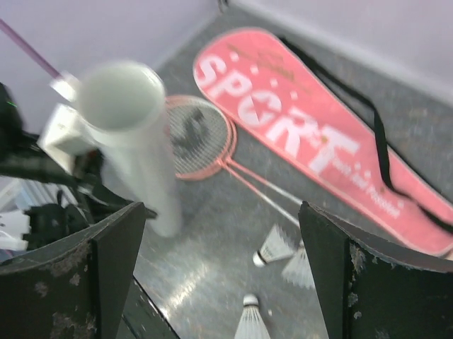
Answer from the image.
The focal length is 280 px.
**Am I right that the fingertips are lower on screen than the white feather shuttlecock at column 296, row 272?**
Nope

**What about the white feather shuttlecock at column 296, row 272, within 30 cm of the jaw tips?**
Nope

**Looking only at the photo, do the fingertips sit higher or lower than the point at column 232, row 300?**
Higher

